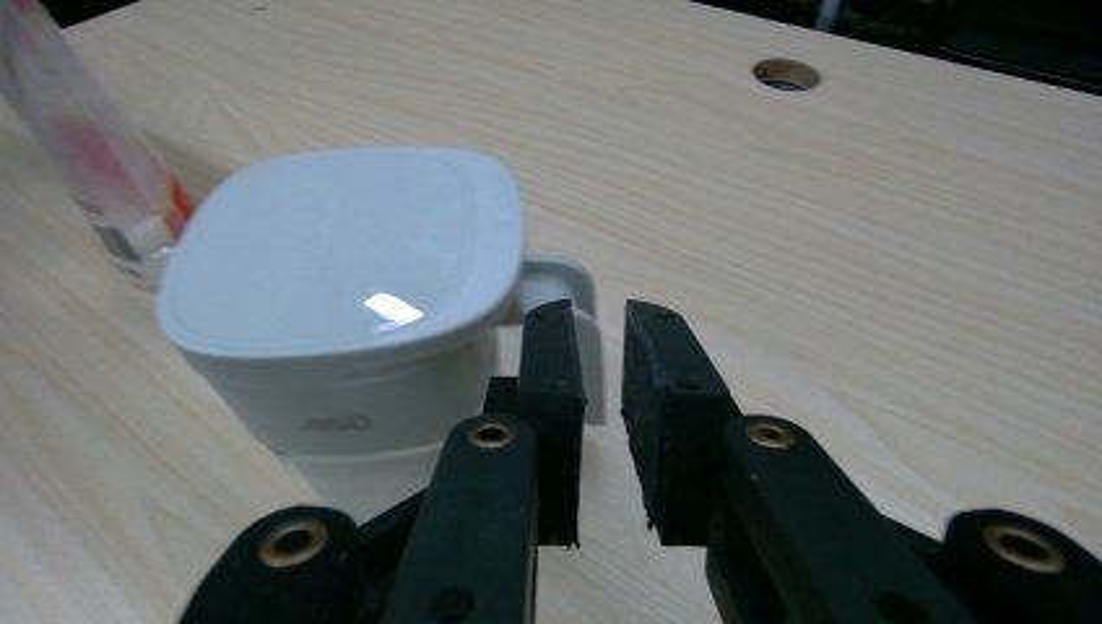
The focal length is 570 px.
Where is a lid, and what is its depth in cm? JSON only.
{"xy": [349, 253], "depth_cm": 13.8}
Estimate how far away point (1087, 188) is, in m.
0.325
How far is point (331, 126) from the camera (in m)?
0.381
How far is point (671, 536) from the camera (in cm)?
8.0
